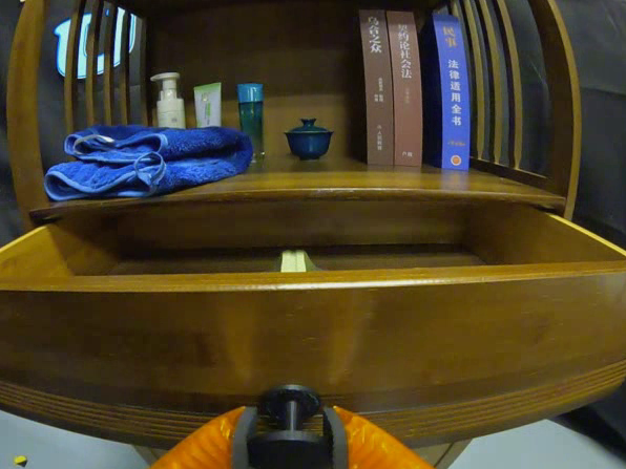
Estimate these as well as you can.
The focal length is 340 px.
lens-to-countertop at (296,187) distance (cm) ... 28.2
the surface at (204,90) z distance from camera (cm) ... 48.5
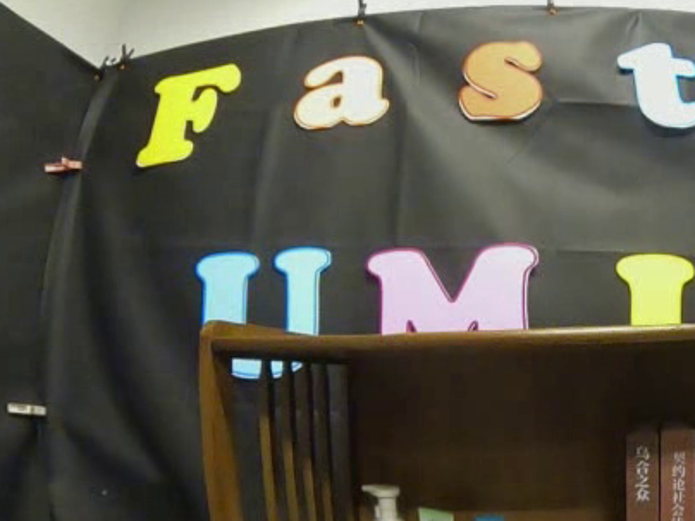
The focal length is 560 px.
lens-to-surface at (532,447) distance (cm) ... 67.1
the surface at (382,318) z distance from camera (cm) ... 110.0
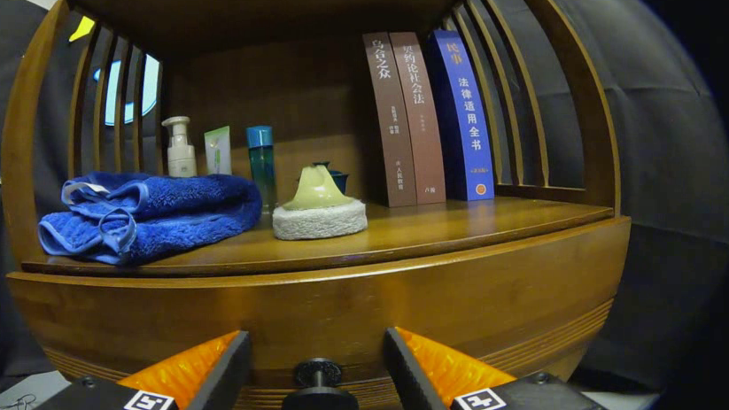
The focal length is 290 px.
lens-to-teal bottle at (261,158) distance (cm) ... 39.5
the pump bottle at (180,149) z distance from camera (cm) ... 36.7
